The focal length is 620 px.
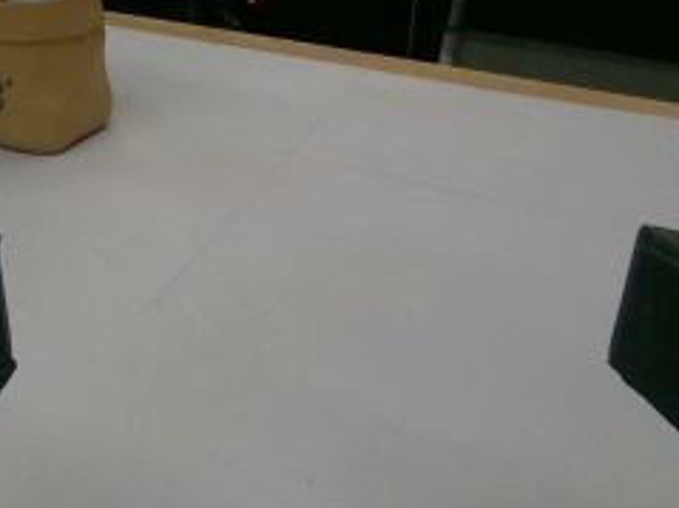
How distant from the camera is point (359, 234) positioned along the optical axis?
26.8 cm

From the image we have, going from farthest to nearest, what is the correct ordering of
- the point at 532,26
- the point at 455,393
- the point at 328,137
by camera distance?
the point at 532,26 → the point at 328,137 → the point at 455,393

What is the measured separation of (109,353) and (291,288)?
0.234ft

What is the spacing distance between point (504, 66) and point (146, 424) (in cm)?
167.1

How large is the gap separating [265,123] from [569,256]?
178mm

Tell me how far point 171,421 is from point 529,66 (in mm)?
1667

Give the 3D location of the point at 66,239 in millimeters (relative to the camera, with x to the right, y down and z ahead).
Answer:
(-113, -6, 242)

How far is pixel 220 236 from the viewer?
10.10 inches

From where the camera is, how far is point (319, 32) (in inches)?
73.07

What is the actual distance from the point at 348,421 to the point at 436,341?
49 millimetres

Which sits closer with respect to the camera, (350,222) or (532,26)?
(350,222)

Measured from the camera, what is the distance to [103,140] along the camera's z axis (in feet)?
1.04

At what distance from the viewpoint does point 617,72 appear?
5.257ft

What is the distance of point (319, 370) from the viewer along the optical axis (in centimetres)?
20.1

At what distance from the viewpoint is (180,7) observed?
1.60 m

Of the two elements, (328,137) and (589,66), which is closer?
(328,137)

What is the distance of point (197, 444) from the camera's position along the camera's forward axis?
173 mm

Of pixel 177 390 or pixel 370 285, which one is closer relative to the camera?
pixel 177 390

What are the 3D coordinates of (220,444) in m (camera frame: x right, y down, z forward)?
(-0.034, 0.054, 0.174)

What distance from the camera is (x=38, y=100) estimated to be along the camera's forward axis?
281mm

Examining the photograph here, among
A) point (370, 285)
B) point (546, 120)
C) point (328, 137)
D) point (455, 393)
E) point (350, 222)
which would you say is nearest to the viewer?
point (455, 393)

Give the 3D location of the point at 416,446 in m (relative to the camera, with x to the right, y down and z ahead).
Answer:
(0.021, 0.055, 0.182)

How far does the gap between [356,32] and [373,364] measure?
5.686 ft
